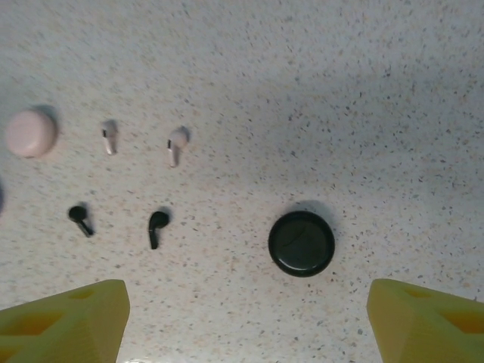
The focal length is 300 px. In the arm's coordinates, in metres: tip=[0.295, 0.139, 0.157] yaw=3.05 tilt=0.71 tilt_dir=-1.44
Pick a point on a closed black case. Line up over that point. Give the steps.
Closed black case: pixel (301, 243)
Going straight down, the gripper lands at: (280, 270)
Error right in the picture ≈ 0.016 m
Error up in the picture ≈ 0.020 m
Picture right, in the arm's axes = (cos(yaw), sin(yaw)) = (cos(3.05), sin(3.05)) = (-0.996, 0.091)
Picture up, in the arm's axes = (-sin(yaw), cos(yaw)) = (-0.091, -0.996)
Move = error right × picture right + error up × picture up = 0.016 × (-0.996, 0.091) + 0.020 × (-0.091, -0.996) = (-0.018, -0.018) m
Goal = tip + move = (0.295, 0.139) + (-0.018, -0.018) = (0.277, 0.121) m
Distance to move = √((-0.018)² + (-0.018)²) = 0.025 m
Lined up before moving (within 0.02 m)? 0.025 ≥ 0.02, so no
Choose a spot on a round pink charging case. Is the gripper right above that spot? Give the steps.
Round pink charging case: pixel (31, 134)
Going straight down, the gripper lands at: (280, 270)
Error right in the picture ≈ -0.232 m
Error up in the picture ≈ 0.124 m
Picture right, in the arm's axes = (cos(yaw), sin(yaw)) = (cos(3.05), sin(3.05)) = (-0.996, 0.091)
Picture up, in the arm's axes = (-sin(yaw), cos(yaw)) = (-0.091, -0.996)
Move = error right × picture right + error up × picture up = -0.232 × (-0.996, 0.091) + 0.124 × (-0.091, -0.996) = (0.220, -0.145) m
Goal = tip + move = (0.295, 0.139) + (0.220, -0.145) = (0.515, -0.006) m
Distance to move = √(0.220² + (-0.145)²) = 0.263 m
Lined up (within 0.02 m)? 0.263 ≥ 0.02, so no
